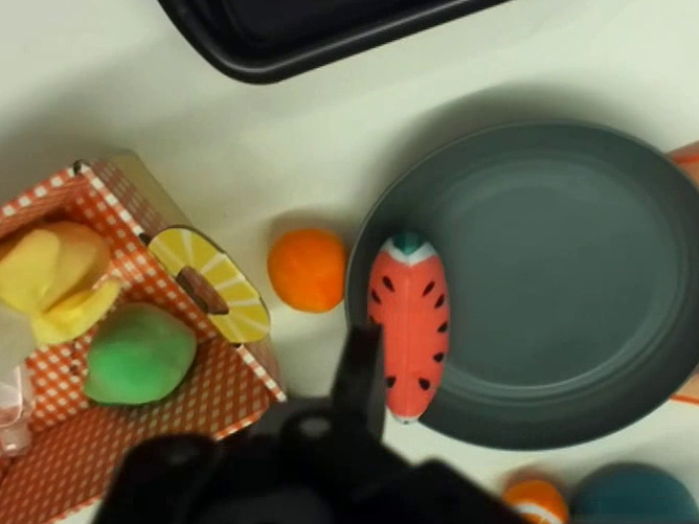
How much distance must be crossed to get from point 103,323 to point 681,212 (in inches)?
15.53

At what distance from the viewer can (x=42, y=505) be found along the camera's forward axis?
0.530 m

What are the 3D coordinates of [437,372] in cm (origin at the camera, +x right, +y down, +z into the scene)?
(6.0, 7.4, 51.2)

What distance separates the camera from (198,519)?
0.101 metres

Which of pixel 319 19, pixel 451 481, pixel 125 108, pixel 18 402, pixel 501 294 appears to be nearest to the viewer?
pixel 451 481

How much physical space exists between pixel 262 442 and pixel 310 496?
1.5 cm

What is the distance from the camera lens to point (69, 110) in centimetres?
49.3

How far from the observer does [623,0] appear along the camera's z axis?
43.6 centimetres

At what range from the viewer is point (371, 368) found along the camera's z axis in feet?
0.451

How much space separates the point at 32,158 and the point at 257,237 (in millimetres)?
146

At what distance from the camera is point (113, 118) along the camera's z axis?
49.3 centimetres

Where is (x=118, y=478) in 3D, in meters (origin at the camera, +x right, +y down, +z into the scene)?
(-0.031, 0.029, 0.108)

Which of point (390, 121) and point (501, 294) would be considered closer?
point (390, 121)

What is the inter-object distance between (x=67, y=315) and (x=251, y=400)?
0.387 ft

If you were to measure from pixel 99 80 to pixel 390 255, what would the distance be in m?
0.205

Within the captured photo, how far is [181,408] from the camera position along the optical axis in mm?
515

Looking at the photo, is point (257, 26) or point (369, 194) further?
point (369, 194)

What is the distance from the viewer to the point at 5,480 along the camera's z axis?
0.578m

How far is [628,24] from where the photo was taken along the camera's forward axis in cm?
44.2

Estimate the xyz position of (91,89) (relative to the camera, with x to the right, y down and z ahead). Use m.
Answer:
(-0.154, -0.105, 0.486)

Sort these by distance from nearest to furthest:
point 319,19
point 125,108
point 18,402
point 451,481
point 451,481 → point 319,19 → point 125,108 → point 18,402

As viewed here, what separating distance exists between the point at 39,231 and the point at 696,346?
41.9cm

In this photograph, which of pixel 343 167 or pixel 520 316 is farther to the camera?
pixel 520 316
